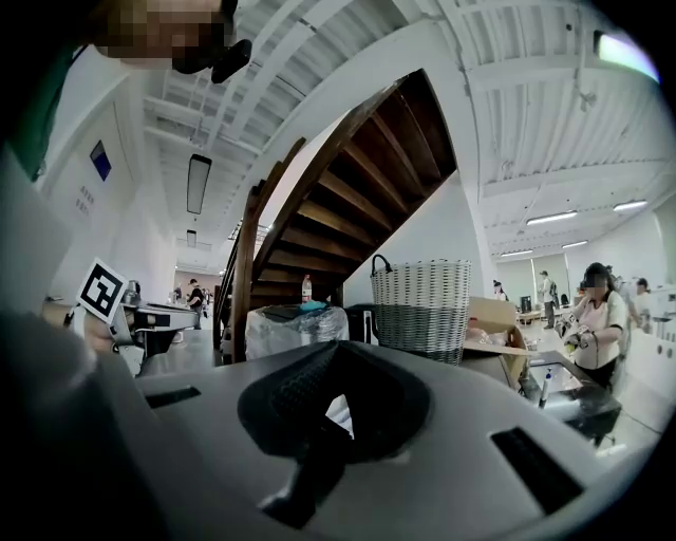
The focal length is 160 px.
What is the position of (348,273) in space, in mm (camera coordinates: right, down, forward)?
(132, 91, 2243)

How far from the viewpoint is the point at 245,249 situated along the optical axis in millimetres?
1504

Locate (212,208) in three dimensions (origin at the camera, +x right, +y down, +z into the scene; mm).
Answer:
(-2307, -1064, 2386)

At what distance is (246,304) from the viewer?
1437 mm

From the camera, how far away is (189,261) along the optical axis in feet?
13.447

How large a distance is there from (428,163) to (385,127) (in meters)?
0.660

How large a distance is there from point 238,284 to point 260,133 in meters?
1.506

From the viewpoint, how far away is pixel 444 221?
1.536 metres

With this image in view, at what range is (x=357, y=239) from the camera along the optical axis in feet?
5.764

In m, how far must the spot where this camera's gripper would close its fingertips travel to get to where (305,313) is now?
0.815

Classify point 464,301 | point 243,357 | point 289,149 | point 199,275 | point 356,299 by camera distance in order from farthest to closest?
1. point 199,275
2. point 356,299
3. point 243,357
4. point 289,149
5. point 464,301

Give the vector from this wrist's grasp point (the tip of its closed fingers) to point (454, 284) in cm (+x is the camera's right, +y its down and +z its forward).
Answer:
(34.4, 0.0, 29.7)

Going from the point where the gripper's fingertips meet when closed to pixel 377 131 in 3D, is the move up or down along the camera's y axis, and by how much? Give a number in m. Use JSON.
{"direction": "up", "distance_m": 0.986}

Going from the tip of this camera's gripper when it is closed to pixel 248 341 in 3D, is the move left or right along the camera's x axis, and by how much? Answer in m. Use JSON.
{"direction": "left", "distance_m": 0.628}

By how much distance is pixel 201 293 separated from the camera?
14.108 ft

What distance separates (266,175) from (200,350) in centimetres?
342.8

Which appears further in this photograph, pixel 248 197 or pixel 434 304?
pixel 248 197

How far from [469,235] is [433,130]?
1.088 meters

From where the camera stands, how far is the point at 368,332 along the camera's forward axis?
4.647 feet

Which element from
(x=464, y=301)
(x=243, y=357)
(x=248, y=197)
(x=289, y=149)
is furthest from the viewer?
(x=248, y=197)

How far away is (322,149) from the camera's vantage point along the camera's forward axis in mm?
964

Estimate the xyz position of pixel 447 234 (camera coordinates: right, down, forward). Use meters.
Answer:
(1.177, -0.354, 1.519)

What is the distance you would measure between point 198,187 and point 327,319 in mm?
2005

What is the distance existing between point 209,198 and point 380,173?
8.652 ft

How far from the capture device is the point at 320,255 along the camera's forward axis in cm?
184.0

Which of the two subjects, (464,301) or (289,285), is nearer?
(464,301)
